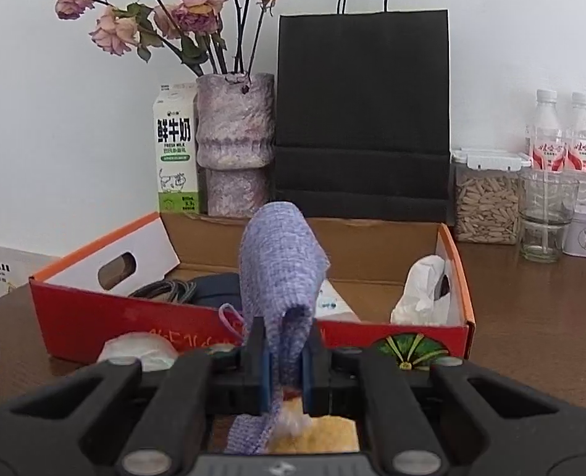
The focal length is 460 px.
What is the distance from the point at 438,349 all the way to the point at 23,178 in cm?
109.6

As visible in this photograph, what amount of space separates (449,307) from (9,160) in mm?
1112

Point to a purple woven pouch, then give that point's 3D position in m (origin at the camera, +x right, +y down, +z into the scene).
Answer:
(280,274), at (-0.003, 0.010, 0.125)

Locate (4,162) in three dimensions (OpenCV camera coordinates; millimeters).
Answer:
(-757, -193, 1021)

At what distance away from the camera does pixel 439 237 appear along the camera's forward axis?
0.455m

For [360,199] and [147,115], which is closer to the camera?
[360,199]

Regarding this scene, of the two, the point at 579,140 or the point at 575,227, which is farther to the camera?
the point at 579,140

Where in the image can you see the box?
(456, 305)

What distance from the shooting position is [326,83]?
632 millimetres

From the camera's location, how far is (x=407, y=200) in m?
0.633

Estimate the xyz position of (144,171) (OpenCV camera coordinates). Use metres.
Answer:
(-0.301, -0.134, 0.890)

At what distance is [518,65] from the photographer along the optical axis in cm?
62.8

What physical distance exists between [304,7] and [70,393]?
0.756 metres

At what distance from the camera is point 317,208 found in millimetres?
678

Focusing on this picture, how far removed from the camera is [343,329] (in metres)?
0.269

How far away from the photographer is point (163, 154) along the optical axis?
748mm

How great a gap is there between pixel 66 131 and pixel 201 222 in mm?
613

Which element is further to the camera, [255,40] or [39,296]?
[255,40]

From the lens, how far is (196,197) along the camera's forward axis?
0.767m
